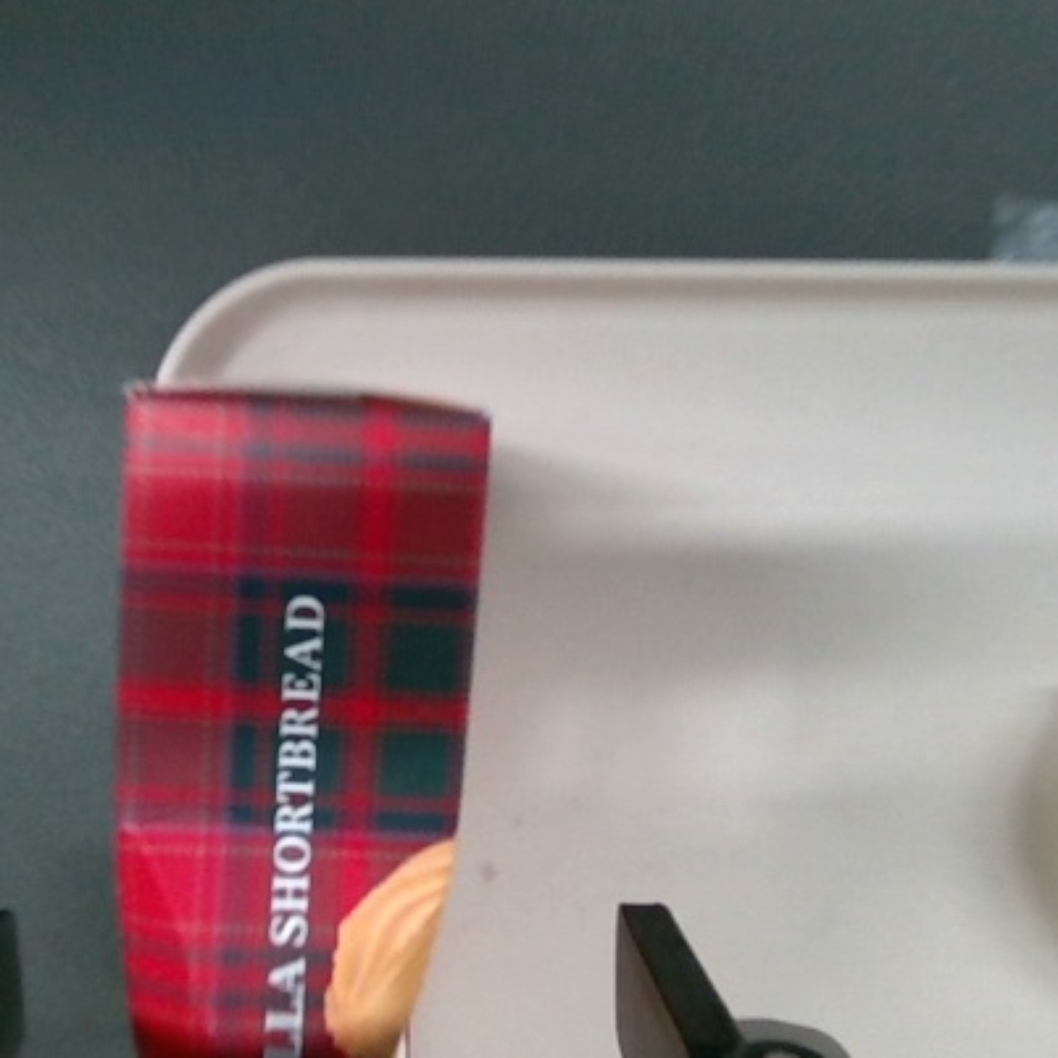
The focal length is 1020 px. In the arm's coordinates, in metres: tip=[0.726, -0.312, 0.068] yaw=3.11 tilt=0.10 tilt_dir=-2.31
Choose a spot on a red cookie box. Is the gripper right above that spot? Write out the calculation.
Red cookie box: at (296, 785)
Going straight down, the gripper lands at: (310, 914)
Error right in the image ≈ -0.001 m
Error up in the image ≈ 0.035 m
Image right, in the arm's axes = (cos(yaw), sin(yaw)) = (cos(3.11), sin(3.11)) = (-1.000, 0.032)
Image up, in the arm's axes = (-sin(yaw), cos(yaw)) = (-0.032, -1.000)
Move = error right · image right + error up · image up = -0.001 · (-1.000, 0.032) + 0.035 · (-0.032, -1.000) = (0.000, -0.035) m
Target = tip + move = (0.726, -0.312) + (0.000, -0.035) = (0.726, -0.347) m
Length of the move = √(0.000² + (-0.035)²) = 0.035 m
Lined up (within 0.02 m)? 0.035 ≥ 0.02, so no
